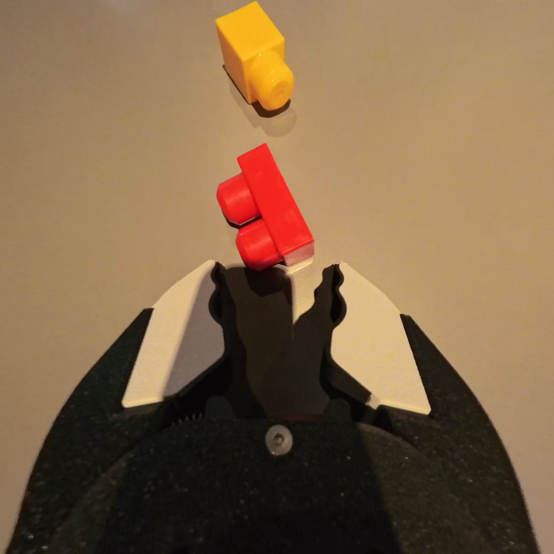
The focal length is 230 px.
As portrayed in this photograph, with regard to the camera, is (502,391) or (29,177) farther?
(29,177)

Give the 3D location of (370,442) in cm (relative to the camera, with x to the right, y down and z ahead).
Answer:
(1.9, 3.4, 4.8)

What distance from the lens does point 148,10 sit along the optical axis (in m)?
0.199

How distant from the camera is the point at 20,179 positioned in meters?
0.169

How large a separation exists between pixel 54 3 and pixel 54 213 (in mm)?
205

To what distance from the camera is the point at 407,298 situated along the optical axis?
0.142 metres

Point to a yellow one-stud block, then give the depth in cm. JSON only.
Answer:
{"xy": [254, 63], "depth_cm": 14.9}

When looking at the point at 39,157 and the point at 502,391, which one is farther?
the point at 39,157

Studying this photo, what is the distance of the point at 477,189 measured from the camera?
0.505ft

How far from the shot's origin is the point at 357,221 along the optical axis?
0.153 m

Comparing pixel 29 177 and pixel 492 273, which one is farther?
pixel 29 177

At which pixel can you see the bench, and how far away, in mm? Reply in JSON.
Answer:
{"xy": [90, 150], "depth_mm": 172}

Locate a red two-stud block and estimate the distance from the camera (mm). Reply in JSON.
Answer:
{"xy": [267, 207], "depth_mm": 123}

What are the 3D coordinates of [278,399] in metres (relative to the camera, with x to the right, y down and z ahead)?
(0.001, 0.070, 0.133)

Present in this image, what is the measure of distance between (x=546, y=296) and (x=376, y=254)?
10.1cm

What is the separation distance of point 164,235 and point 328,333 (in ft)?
0.408

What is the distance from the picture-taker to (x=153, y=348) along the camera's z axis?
0.072m

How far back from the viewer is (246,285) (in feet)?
0.484

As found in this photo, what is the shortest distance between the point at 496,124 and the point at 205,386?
24.3 centimetres

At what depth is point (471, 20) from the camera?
18.2 centimetres
